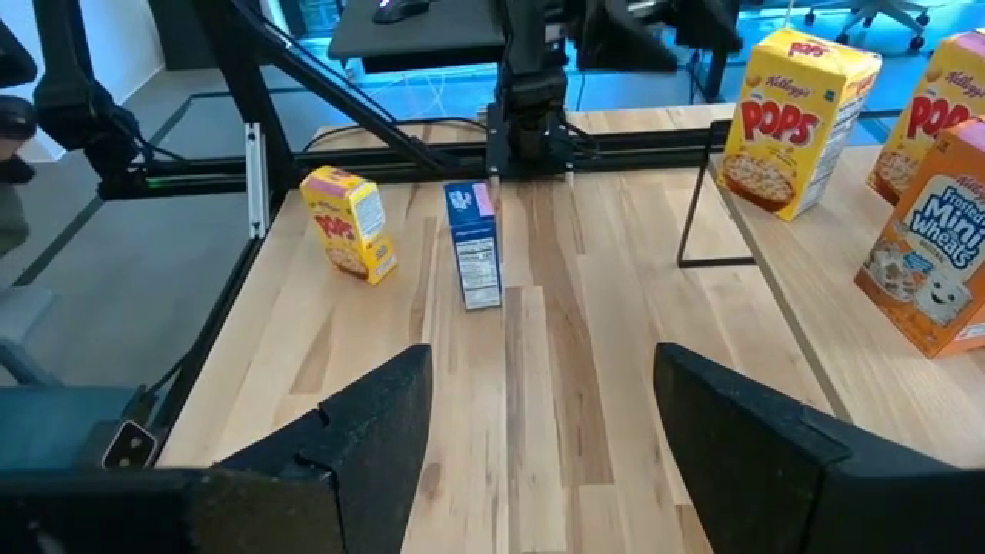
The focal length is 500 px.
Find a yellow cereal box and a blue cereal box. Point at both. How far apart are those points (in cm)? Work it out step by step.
Yellow cereal box: pixel (808, 74), depth: about 33.4 cm
Blue cereal box: pixel (467, 194), depth: about 49.7 cm
Difference across the image: about 24.7 cm
Depth difference = 49.7 - 33.4 = 16.3 cm
Straight-line distance = sqrt(difference across the image^2 + depth difference^2) = sqrt(24.7^2 + 16.3^2) = 29.6 cm
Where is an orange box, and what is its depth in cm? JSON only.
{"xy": [921, 276], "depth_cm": 29.9}
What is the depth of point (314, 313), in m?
0.562
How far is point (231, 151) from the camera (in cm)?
249.8
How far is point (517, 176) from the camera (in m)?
0.716
